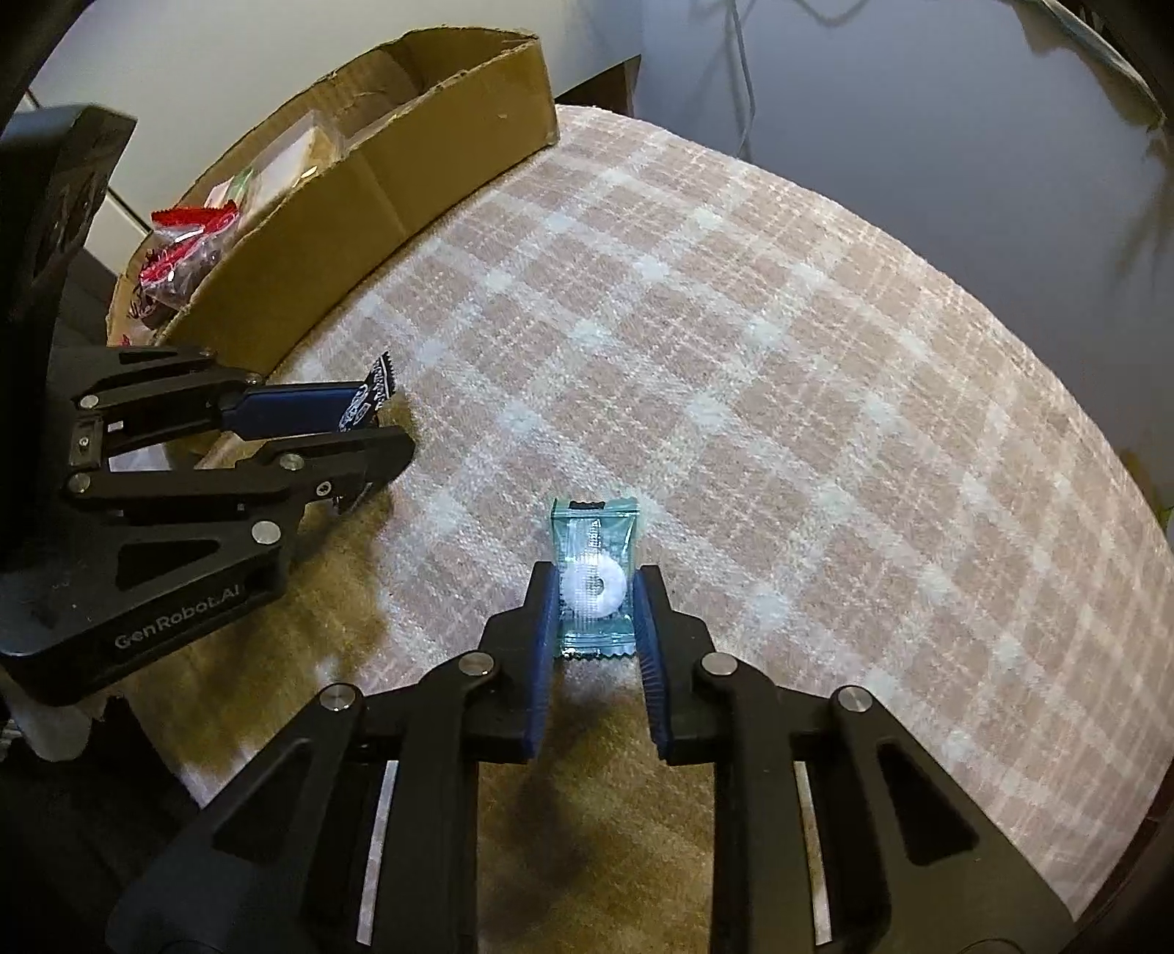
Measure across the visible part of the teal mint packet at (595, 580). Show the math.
Physical span ≈ 4.4 cm
Edge pixels: (594, 502), (597, 657)
Apparent span = √((597 - 594)² + (657 - 502)²) = 155 px
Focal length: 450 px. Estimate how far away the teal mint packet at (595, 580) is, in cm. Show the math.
Depth = focal length · physical span / apparent span = 450 · 4.4 / 155 = 12.8 cm
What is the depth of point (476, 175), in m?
0.177
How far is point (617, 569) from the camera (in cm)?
12.1
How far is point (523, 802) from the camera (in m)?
0.107
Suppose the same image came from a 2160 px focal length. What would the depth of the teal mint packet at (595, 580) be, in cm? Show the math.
Depth = focal length · physical span / apparent span = 2160 · 4.4 / 155 = 61.3 cm
